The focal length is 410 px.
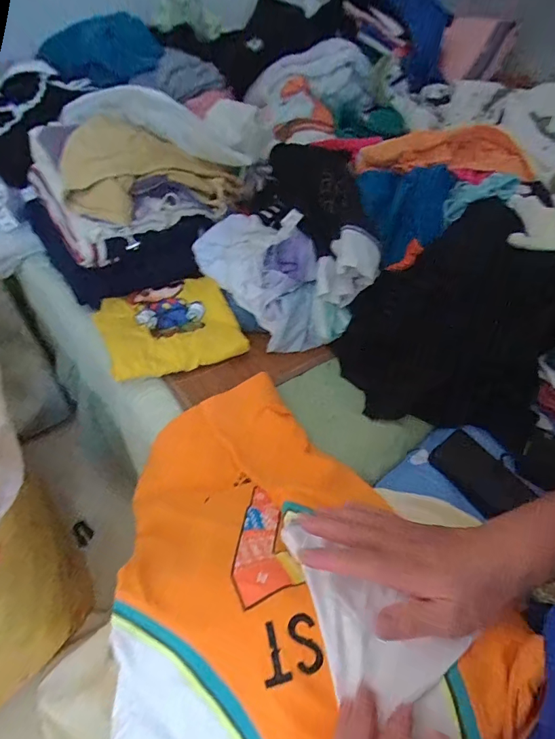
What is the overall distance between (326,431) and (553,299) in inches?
17.08

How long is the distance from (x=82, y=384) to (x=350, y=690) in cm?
65.8

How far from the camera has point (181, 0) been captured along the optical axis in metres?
1.056

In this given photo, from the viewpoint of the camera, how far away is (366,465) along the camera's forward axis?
0.567m

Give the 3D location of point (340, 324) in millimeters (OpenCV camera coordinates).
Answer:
(104, -74, 671)

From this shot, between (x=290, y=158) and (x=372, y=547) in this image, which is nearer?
(x=372, y=547)

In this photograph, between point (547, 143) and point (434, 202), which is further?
point (547, 143)

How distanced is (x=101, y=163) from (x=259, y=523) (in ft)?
1.907

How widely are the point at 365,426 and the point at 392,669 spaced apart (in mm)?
332

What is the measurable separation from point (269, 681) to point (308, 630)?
4.4 centimetres

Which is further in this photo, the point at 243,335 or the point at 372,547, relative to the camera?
the point at 243,335

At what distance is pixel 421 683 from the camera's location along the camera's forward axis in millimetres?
291

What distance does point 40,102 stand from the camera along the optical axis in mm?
786

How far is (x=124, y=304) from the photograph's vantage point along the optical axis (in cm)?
68.8

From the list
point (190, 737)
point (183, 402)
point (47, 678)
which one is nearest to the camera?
point (190, 737)

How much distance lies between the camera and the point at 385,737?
24.6 centimetres

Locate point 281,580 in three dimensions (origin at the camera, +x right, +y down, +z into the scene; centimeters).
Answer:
(0.3, 18.2, 35.3)

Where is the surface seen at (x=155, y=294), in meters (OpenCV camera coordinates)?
(-0.211, -0.129, 0.706)

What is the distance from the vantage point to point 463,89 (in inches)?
45.29

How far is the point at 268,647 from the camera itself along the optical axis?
1.028 feet

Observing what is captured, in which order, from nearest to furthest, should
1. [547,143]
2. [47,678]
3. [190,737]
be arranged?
[190,737] < [47,678] < [547,143]

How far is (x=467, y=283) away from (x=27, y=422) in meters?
0.983

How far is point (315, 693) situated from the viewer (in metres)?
0.298
